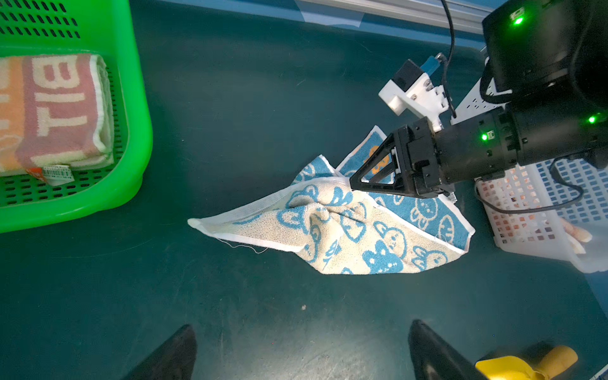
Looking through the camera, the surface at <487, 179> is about 195 mm away.
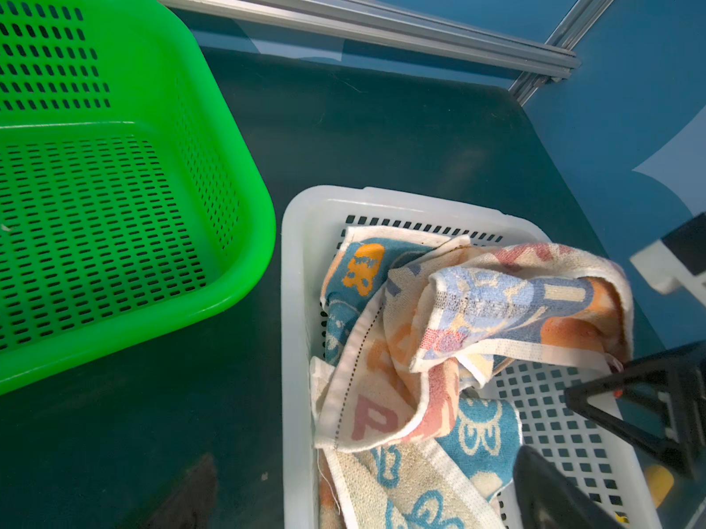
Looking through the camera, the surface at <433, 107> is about 488 mm away.
